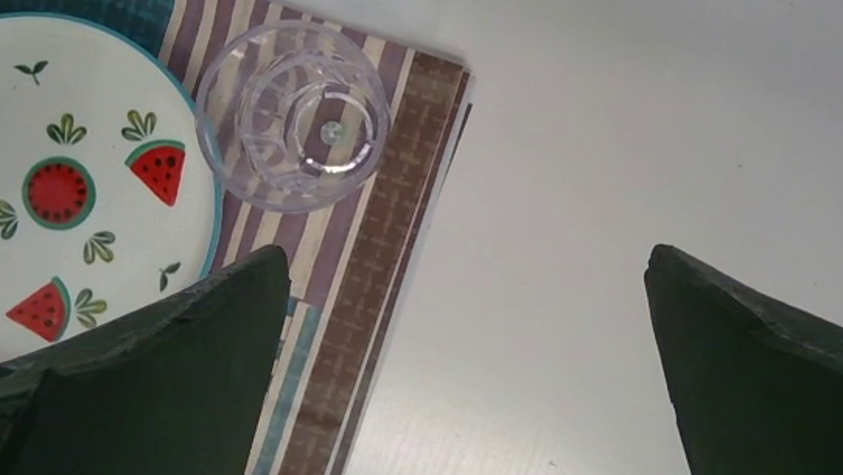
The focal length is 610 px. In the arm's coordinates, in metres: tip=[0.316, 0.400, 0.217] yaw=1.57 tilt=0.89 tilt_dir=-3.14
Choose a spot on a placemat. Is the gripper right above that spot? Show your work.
Placemat: at (349, 249)
Where the gripper would land: (465, 215)
Offset right in the picture ≈ -0.068 m
Offset up in the picture ≈ -0.020 m
Picture right, in the arm's axes = (cos(yaw), sin(yaw)) = (cos(1.57), sin(1.57)) = (0.001, 1.000)
Picture up, in the arm's axes = (-sin(yaw), cos(yaw)) = (-1.000, 0.001)
Move = offset right × picture right + offset up × picture up = -0.068 × (0.001, 1.000) + (-0.020) × (-1.000, 0.001) = (0.020, -0.068) m
Target = tip + move = (0.316, 0.400) + (0.020, -0.068) = (0.336, 0.332) m
Distance to move = √(0.020² + (-0.068)²) = 0.071 m
Lined up (within 0.02 m)? 0.071 ≥ 0.02, so no
